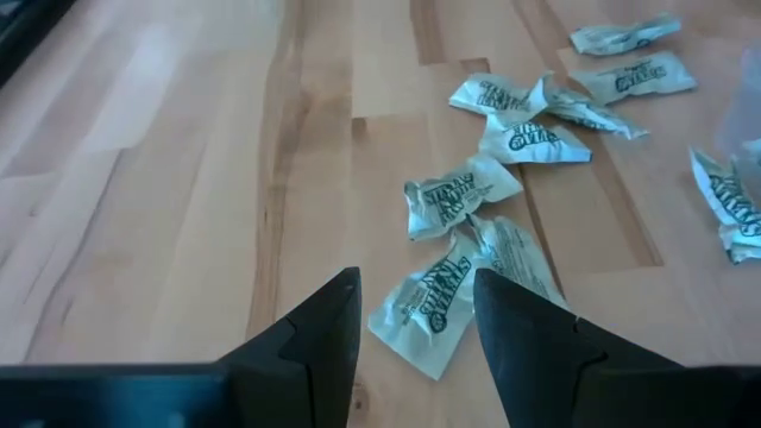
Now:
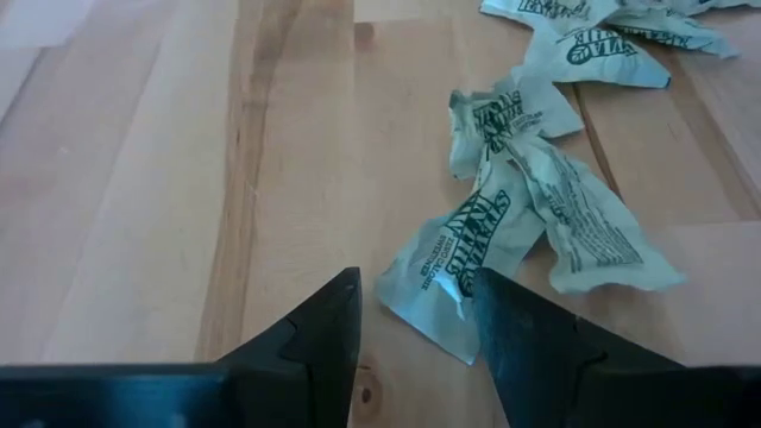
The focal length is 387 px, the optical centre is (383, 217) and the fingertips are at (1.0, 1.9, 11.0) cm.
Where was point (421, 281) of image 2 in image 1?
[402, 319]
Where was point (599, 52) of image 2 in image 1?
[531, 141]
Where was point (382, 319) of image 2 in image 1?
[372, 344]
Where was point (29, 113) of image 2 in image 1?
[113, 203]
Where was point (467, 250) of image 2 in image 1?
[436, 297]
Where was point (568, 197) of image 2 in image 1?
[507, 256]
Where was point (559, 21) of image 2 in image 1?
[507, 113]
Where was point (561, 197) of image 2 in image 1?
[501, 255]
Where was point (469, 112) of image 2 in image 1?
[420, 194]
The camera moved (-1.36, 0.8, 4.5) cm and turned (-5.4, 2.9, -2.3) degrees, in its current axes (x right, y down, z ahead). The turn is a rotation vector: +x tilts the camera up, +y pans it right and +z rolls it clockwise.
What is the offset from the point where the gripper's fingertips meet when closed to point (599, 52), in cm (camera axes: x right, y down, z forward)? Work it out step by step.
Same point in image 1: (531, 141)
Lens distortion: small
Without the rotation = (531, 141) rotated by (5.4, -2.9, 2.3) degrees = (516, 110)
Disparity in x = 516 − 599 = -83 px
Pixels from centre = 516 − 383 = 133 px
Depth = (focal length × move right − pixels from centre × move ahead) ÷ disparity = (387 × (-1.36) − 133 × 4.5) ÷ (-83) = (-526.32 − 598.5) ÷ (-83) = -1124.82 ÷ (-83) = 13.6 cm
Right of the camera = (x − centre x) × depth ÷ focal length = (599 − 383) × 13.6 ÷ 387 = 7.6 cm
Down from the camera = (y − centre y) × depth ÷ focal length = (52 − 217) × 13.6 ÷ 387 = -5.8 cm
Offset = (right, down, depth) − fingertips = (7.6, -5.8, 13.6) − (1.0, 1.9, 11.0) = (6.6, -7.7, 2.6) cm
Between the fingers? no
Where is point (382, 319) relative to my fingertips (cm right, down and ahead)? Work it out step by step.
Same point in image 1: (372, 344)
Lens distortion: small
Without the rotation = (372, 344) rotated by (5.4, -2.9, 2.3) degrees = (349, 304)
Disparity in x = 349 − 382 = -33 px
Pixels from centre = 349 − 383 = -34 px
Depth = (focal length × move right − pixels from centre × move ahead) ÷ disparity = (387 × (-1.36) − (-34) × 4.5) ÷ (-33) = (-526.32 − (-153)) ÷ (-33) = -373.32 ÷ (-33) = 11.3 cm
Right of the camera = (x − centre x) × depth ÷ focal length = (382 − 383) × 11.3 ÷ 387 = 0.0 cm
Down from the camera = (y − centre y) × depth ÷ focal length = (319 − 217) × 11.3 ÷ 387 = 3.0 cm
Offset = (right, down, depth) − fingertips = (0.0, 3.0, 11.3) − (1.0, 1.9, 11.0) = (-1.0, 1.1, 0.3) cm
Between the fingers? maybe
